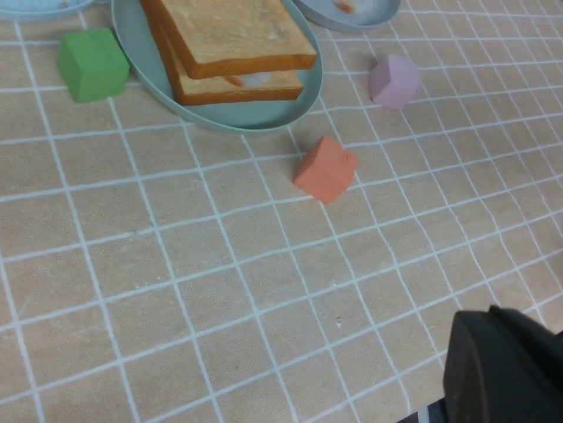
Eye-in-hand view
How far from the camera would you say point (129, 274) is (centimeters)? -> Point (129, 274) sits about 34.1 cm away.
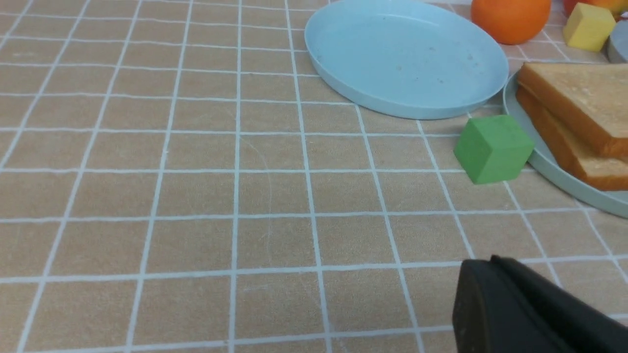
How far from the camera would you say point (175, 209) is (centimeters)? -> Point (175, 209) sits about 26.2 cm away.
